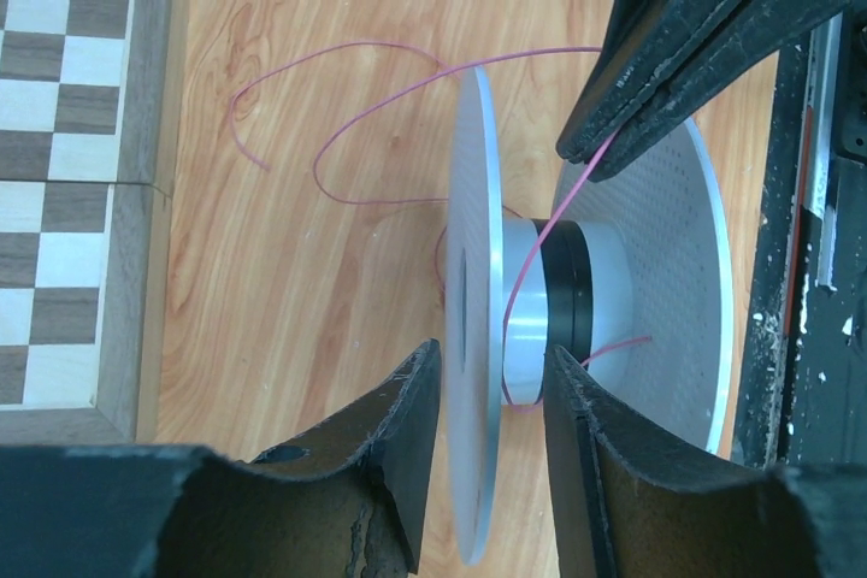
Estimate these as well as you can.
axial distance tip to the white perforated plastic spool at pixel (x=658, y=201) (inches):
2.2
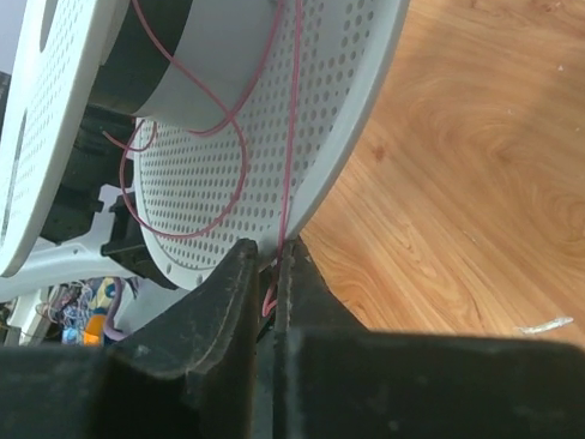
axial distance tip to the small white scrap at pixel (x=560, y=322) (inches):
1.5
